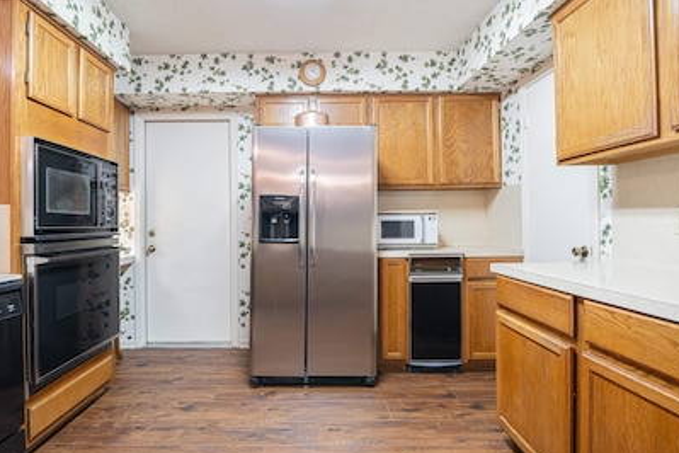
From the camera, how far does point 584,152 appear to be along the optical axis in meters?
1.93

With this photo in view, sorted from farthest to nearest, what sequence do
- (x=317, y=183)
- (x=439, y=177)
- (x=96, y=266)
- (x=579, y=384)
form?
(x=439, y=177) → (x=317, y=183) → (x=96, y=266) → (x=579, y=384)

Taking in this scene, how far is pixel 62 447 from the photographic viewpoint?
2.05m

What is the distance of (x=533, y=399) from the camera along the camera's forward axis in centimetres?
180

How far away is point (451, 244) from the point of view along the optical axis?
3840mm

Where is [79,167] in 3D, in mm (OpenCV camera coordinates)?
(-1415, -320, 2257)

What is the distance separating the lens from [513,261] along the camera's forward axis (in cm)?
325

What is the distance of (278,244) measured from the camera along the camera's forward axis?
2.92m

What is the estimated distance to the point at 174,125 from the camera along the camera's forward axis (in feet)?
12.3

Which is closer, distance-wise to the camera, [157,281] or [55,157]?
[55,157]

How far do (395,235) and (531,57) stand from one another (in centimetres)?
158

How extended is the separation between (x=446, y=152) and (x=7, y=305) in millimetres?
3040

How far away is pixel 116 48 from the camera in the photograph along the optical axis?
8.93 feet

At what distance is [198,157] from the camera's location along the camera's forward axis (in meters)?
3.76

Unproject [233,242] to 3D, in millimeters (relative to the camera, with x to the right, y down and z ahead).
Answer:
(-948, 138, 3789)

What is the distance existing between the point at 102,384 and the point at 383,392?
1.76m

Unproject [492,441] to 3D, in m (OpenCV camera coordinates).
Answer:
(0.75, 1.06, 2.20)

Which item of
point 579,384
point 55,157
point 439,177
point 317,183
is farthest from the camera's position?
point 439,177

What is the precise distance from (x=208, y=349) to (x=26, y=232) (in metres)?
2.12

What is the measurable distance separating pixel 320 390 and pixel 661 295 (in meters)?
2.12

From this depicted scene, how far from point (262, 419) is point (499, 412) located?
1235 mm

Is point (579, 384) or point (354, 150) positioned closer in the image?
point (579, 384)

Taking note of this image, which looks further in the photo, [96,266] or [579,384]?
[96,266]
